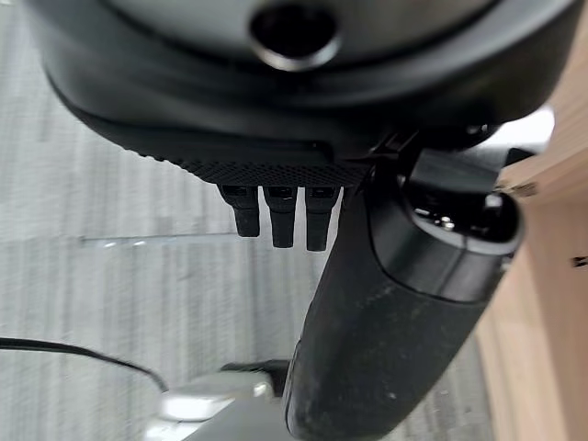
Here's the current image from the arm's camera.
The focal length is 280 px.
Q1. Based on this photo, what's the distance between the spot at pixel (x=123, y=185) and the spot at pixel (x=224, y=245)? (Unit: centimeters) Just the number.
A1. 25.5

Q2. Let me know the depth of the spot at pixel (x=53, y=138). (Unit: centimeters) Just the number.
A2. 60.9

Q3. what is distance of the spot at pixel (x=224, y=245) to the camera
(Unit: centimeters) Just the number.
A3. 60.0

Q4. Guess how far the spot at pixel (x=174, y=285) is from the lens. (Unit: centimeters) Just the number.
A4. 56.9

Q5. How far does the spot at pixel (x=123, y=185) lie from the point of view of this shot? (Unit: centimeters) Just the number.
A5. 60.4

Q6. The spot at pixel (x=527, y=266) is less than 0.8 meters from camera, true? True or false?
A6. true

